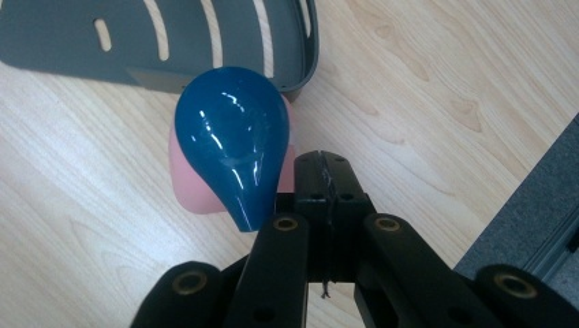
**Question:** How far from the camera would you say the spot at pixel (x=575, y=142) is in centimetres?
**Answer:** 114.4

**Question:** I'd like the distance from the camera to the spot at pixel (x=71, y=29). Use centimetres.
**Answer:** 21.5

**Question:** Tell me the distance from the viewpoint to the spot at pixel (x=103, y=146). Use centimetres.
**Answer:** 21.5

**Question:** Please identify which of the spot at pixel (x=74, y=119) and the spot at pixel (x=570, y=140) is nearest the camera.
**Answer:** spot at pixel (x=74, y=119)

